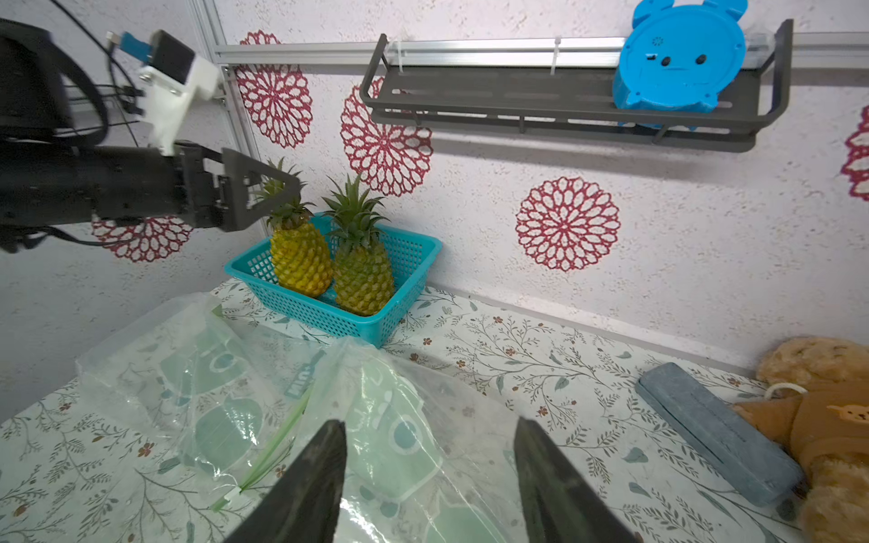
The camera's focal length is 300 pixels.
Sideways move to line up with the green zip strip, please. Spell it out.

Left: eight inches.

how far ahead along the gripper direction is the green zip strip
Spell it out.

Seven inches.

